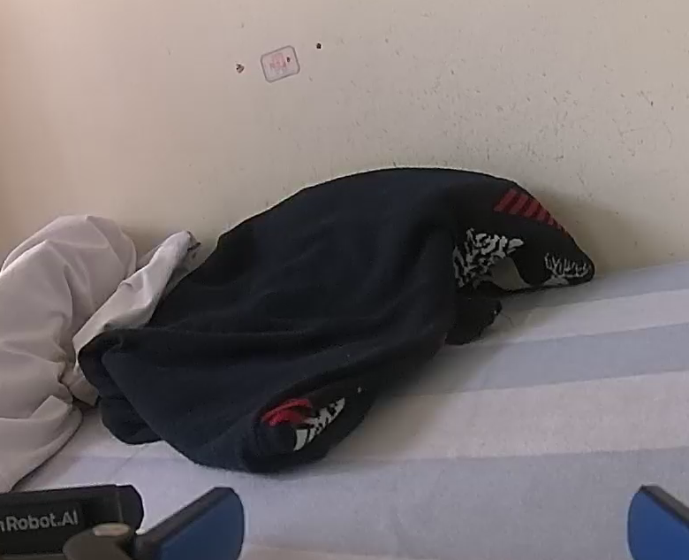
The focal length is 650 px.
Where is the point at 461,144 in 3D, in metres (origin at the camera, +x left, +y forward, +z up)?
(-0.073, 0.398, 0.087)

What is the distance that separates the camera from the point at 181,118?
48.0 cm

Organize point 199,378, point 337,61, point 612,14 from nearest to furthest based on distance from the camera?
1. point 199,378
2. point 612,14
3. point 337,61

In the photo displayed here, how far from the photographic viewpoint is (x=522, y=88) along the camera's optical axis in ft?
1.205

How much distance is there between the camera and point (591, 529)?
163 millimetres

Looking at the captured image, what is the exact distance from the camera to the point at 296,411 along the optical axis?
0.233 metres

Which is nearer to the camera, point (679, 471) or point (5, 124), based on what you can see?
point (679, 471)

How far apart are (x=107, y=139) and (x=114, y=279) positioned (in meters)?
0.159

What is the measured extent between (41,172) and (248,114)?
25.9cm

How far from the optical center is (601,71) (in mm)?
342

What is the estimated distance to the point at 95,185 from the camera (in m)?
0.549

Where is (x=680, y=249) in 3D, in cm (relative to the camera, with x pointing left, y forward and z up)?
(-20.9, 36.2, 2.3)

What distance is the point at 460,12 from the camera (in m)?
0.364

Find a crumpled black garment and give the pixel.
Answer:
(316,311)

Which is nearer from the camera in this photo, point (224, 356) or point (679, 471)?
point (679, 471)

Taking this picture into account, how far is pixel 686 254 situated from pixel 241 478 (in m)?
0.296

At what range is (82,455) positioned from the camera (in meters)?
0.326

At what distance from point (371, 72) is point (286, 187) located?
0.108 meters
